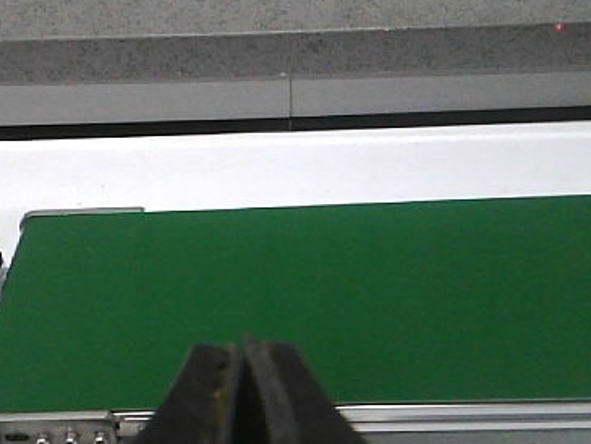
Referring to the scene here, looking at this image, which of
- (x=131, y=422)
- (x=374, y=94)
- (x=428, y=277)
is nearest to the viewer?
(x=131, y=422)

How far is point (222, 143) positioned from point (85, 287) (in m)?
0.250

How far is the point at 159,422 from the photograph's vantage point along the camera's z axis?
0.090m

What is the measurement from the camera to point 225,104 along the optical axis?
668 mm

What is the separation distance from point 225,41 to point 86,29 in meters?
0.111

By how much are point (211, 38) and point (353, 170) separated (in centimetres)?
15.4

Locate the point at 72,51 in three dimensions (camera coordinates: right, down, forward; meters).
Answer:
(-0.178, -0.136, 0.621)

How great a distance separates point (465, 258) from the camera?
464mm

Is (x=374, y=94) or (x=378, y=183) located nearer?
(x=378, y=183)

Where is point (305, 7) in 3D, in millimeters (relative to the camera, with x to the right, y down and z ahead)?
(8, -174, 643)

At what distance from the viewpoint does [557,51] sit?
0.639m

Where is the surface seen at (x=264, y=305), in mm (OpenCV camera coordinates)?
(-17, 46, 439)

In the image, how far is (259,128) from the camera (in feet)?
2.252

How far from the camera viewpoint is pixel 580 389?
1.304 feet

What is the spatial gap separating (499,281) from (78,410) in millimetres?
237

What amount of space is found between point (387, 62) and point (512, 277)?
0.250m

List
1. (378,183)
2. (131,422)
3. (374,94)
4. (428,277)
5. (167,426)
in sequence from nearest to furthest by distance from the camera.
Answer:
(167,426) → (131,422) → (428,277) → (378,183) → (374,94)

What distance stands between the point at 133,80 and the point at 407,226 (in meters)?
0.282

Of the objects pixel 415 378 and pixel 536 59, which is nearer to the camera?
pixel 415 378

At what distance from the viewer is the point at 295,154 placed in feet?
2.152

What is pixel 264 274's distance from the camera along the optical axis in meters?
0.457

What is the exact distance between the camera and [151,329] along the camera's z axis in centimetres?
42.7

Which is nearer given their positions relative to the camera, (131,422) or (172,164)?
(131,422)
